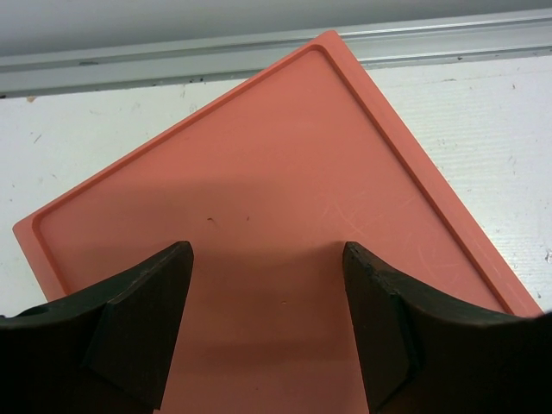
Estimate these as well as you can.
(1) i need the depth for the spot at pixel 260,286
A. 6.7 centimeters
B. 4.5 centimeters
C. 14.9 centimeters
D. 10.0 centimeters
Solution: C
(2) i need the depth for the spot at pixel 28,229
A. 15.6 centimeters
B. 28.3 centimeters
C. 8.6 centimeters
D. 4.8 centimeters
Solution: A
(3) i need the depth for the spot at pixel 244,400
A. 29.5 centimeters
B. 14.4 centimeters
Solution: B
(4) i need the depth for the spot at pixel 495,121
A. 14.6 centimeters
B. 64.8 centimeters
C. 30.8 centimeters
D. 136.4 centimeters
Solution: C
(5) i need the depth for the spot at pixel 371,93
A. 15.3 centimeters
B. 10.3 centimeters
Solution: A
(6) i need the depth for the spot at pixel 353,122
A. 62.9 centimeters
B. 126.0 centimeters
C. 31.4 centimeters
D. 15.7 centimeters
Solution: D
